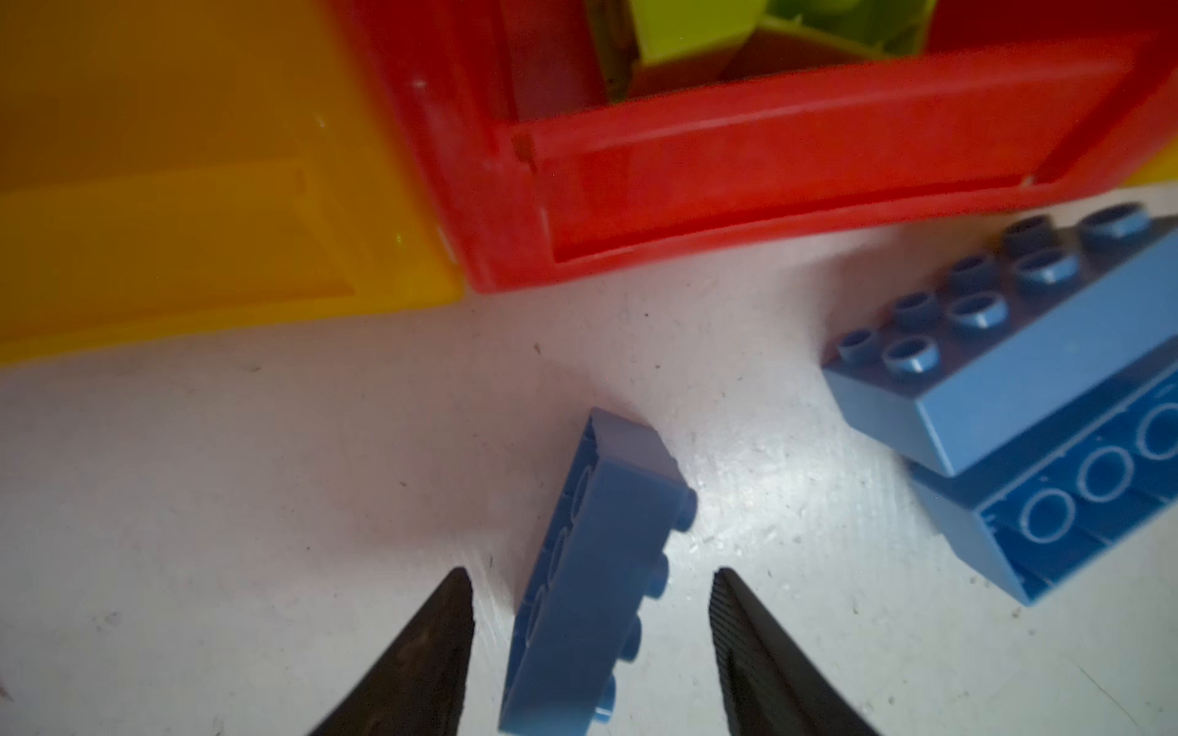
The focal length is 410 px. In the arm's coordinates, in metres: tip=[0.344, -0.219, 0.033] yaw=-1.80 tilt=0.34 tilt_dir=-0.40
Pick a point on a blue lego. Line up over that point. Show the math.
Blue lego: at (627, 499)
Spot straight below the gripper: (589, 599)
Offset right in the image: about 0.008 m
Offset up in the image: about 0.027 m
Image right, in the arm's axes = (cos(yaw), sin(yaw)) = (cos(-1.80), sin(-1.80)) = (-0.227, -0.974)
Image up, in the arm's axes = (-sin(yaw), cos(yaw)) = (0.974, -0.227)
Move = offset right * image right + offset up * image up = 0.008 * (-0.227, -0.974) + 0.027 * (0.974, -0.227) = (0.024, -0.014) m
New position = tip + move = (0.344, -0.219) + (0.024, -0.014) = (0.368, -0.233) m
Length of the move = sqrt(0.024^2 + (-0.014)^2) = 0.028 m
Lined up before moving (within 0.02 m)? 0.028 >= 0.02, so no
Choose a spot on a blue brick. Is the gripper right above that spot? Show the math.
Blue brick: at (991, 348)
Spot straight below the gripper: (589, 599)
Offset right in the image: about 0.080 m
Offset up in the image: about 0.054 m
Image right, in the arm's axes = (cos(yaw), sin(yaw)) = (cos(-1.80), sin(-1.80)) = (-0.227, -0.974)
Image up, in the arm's axes = (-sin(yaw), cos(yaw)) = (0.974, -0.227)
Move = offset right * image right + offset up * image up = 0.080 * (-0.227, -0.974) + 0.054 * (0.974, -0.227) = (0.034, -0.090) m
New position = tip + move = (0.344, -0.219) + (0.034, -0.090) = (0.378, -0.309) m
Length of the move = sqrt(0.034^2 + (-0.090)^2) = 0.096 m
Lined up (within 0.02 m)? 0.096 >= 0.02, so no
